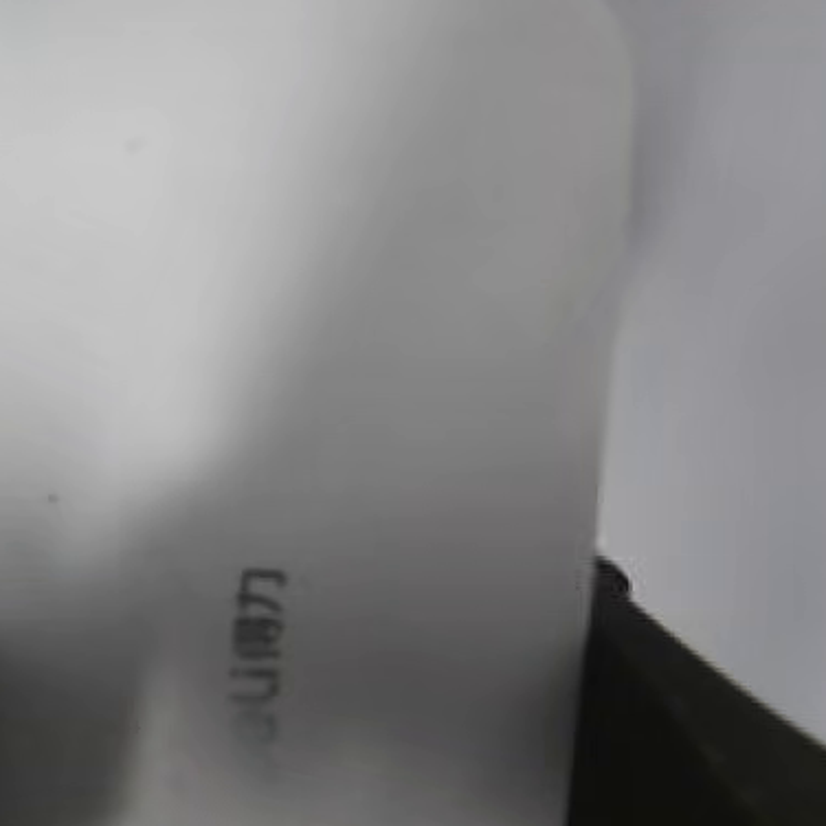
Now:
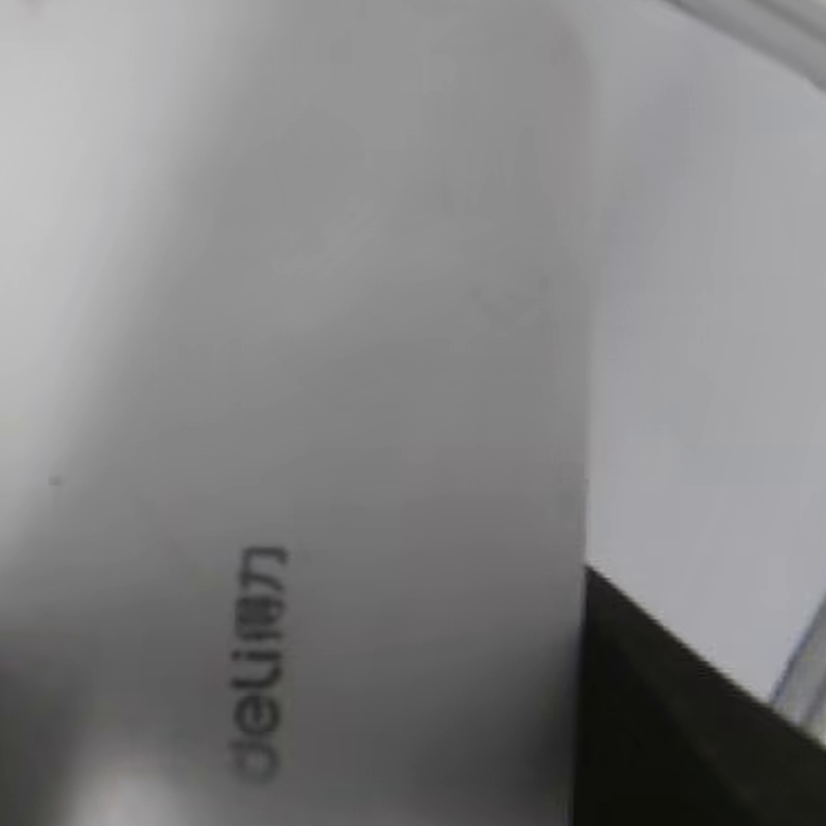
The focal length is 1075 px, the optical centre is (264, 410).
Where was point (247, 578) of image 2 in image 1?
moved
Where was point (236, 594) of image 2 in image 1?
moved
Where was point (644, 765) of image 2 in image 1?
on the gripper
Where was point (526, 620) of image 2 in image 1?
moved
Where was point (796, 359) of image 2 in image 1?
out of view
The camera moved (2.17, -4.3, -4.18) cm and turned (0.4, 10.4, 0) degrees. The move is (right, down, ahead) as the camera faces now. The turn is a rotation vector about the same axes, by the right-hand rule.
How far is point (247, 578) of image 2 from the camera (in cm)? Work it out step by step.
Same point in image 1: it moved, so can't triangulate
Depth ≈ 9.9 cm
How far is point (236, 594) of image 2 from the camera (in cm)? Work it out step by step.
Same point in image 1: it moved, so can't triangulate
Depth ≈ 9.9 cm
